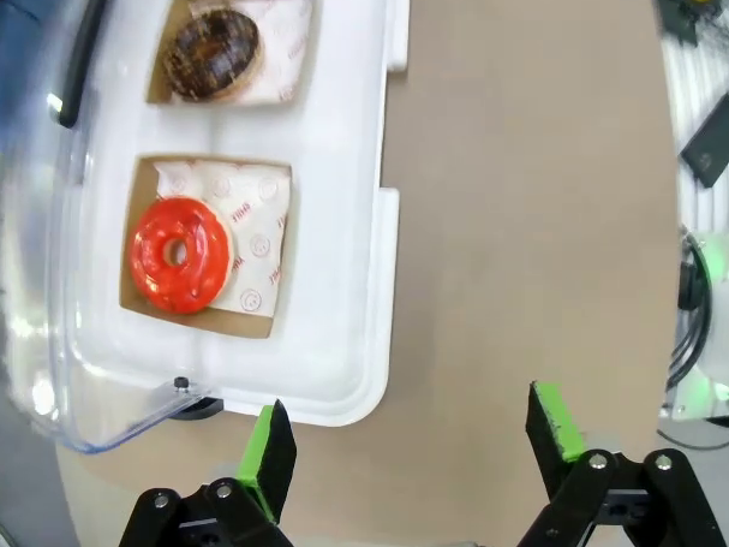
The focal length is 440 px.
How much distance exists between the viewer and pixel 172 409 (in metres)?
0.28

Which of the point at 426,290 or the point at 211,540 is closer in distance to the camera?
the point at 211,540

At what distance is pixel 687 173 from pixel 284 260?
1.606 ft

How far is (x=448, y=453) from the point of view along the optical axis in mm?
332

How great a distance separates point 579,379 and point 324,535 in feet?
0.87

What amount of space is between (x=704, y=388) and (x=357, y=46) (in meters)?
0.55

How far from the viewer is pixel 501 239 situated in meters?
0.32

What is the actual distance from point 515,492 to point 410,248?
22.8 centimetres

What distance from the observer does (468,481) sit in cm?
33.1

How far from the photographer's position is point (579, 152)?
31.4cm

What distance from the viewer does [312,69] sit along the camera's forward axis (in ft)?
1.09

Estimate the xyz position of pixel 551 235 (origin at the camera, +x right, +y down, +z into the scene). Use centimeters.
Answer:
(14.6, -3.0, 31.8)

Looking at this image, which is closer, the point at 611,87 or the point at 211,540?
the point at 211,540

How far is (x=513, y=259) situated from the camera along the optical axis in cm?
32.3

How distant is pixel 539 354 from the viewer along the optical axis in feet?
1.05

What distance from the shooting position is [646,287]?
0.31 m

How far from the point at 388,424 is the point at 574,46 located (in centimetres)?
36.0

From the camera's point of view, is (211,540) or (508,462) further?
(508,462)

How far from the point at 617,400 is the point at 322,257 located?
27.4 cm

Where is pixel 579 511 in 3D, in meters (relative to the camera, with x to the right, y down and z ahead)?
(0.044, 0.048, 0.072)

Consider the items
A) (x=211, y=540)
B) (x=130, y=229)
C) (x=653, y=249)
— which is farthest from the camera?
(x=130, y=229)

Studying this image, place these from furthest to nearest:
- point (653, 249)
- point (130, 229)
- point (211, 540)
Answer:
point (130, 229) → point (653, 249) → point (211, 540)

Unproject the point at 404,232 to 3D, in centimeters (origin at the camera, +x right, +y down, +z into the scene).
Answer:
(3.0, -3.1, 33.3)
